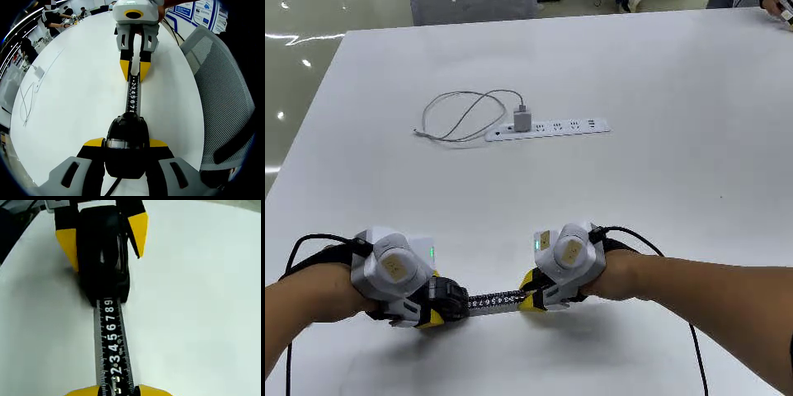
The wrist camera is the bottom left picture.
The real-world distance between the blade seen at column 110, row 348 and the case seen at column 104, row 262 is approximately 7.7cm.
From the lens, the blade seen at column 110, row 348 is about 14.0cm away.
The nearer to the camera, of the spot at pixel column 15, row 255 and the case seen at column 104, row 262, is the case seen at column 104, row 262.
Checking the spot at pixel column 235, row 201 against the spot at pixel column 211, row 291, the one with less depth is the spot at pixel column 211, row 291.
Relative to the camera, the spot at pixel column 110, row 368 sits at a depth of 12.8cm.
